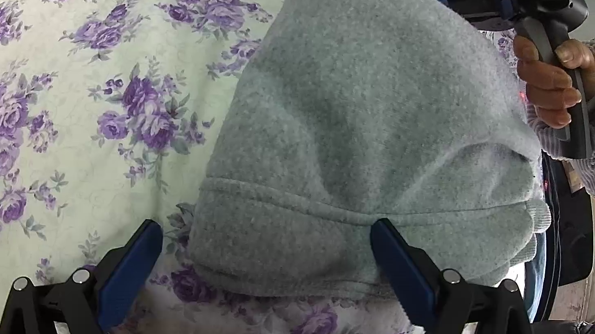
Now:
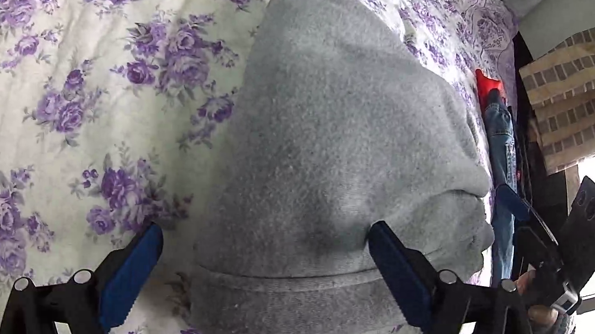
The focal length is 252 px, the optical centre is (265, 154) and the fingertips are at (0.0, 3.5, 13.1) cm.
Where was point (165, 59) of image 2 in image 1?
[205, 9]
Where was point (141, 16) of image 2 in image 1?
out of view
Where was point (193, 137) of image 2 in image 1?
[223, 69]
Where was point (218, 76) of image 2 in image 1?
[252, 27]
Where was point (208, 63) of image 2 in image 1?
[243, 16]
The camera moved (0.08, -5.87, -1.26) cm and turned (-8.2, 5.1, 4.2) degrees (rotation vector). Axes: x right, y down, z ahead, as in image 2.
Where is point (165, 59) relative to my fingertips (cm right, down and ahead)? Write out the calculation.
In image 1: (205, 9)
Lens distortion: too large to triangulate
Estimated depth: about 14.5 cm
Right of the camera: about -6.4 cm
Down from the camera: about -6.1 cm
From the fingertips = (right, down, depth) - fingertips = (-6.4, -6.1, 14.5) - (0.0, 3.5, 13.1) = (-6.4, -9.6, 1.4) cm
Would the fingertips close on that exact spot? no
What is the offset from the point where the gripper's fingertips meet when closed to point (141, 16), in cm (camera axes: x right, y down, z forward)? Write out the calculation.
In image 1: out of view, so can't triangulate
Estimated depth: about 14.4 cm
Right of the camera: about -8.9 cm
Down from the camera: about -9.9 cm
From the fingertips = (right, down, depth) - fingertips = (-8.9, -9.9, 14.4) - (0.0, 3.5, 13.1) = (-8.9, -13.4, 1.3) cm
Would the fingertips close on that exact spot? no
